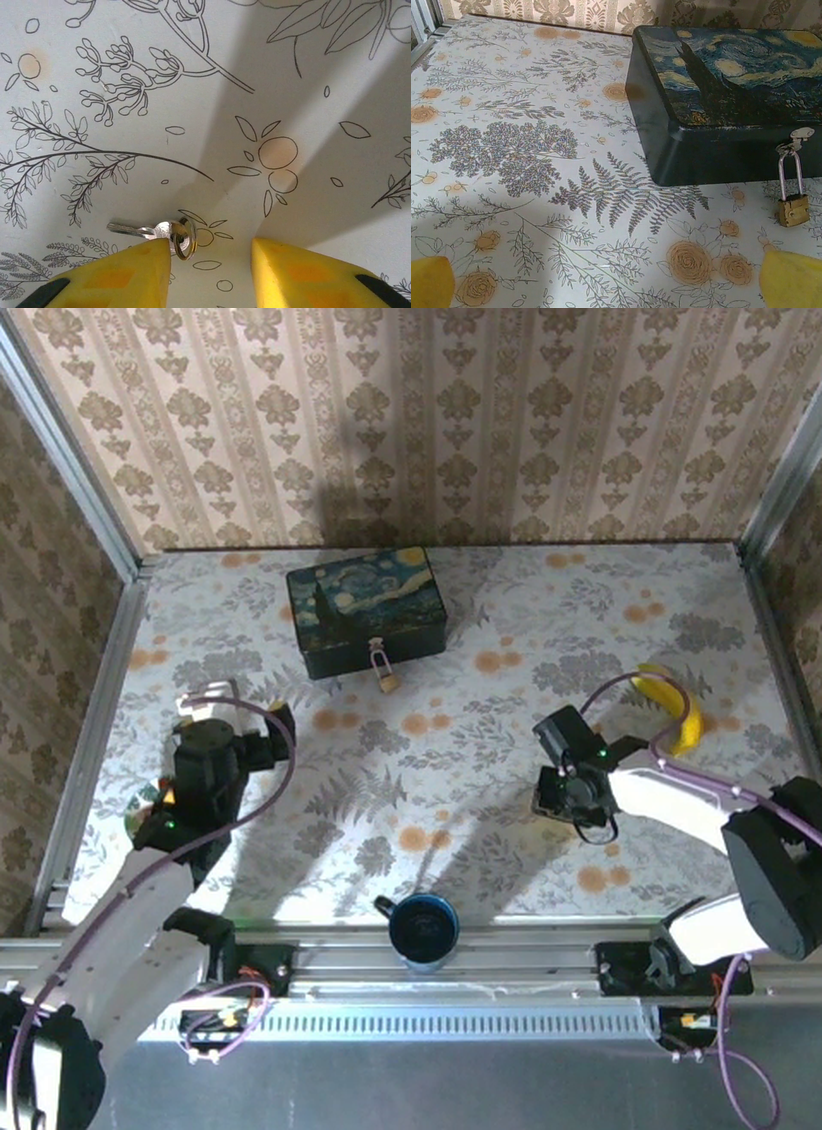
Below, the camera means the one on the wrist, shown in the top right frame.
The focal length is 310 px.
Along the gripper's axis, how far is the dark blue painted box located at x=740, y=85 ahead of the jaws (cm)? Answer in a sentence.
The dark blue painted box located at x=740, y=85 is 23.3 cm ahead.
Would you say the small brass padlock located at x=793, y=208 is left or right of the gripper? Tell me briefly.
I'm going with right.
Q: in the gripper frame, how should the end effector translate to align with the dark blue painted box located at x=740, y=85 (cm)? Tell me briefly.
Roughly 13.5 cm to the right and 0.3 cm up.
